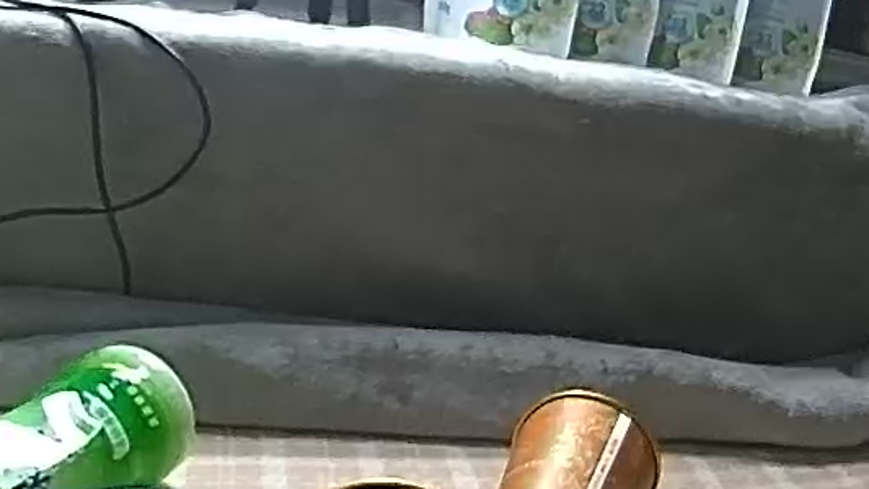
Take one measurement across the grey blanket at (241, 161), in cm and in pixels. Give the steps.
Physical span: about 21.2 cm
Endpoints: (207, 423), (261, 17)
Apparent span = sqrt((261 - 207)^2 + (423 - 17)^2) = 410 px
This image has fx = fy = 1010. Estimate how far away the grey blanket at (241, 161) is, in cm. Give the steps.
Depth = focal length * physical span / apparent span = 1010 * 21.2 / 410 = 52.2 cm
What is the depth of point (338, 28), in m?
0.55
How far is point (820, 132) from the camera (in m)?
0.56
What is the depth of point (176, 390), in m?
0.43
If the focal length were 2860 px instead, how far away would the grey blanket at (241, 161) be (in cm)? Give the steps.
Depth = focal length * physical span / apparent span = 2860 * 21.2 / 410 = 147.9 cm
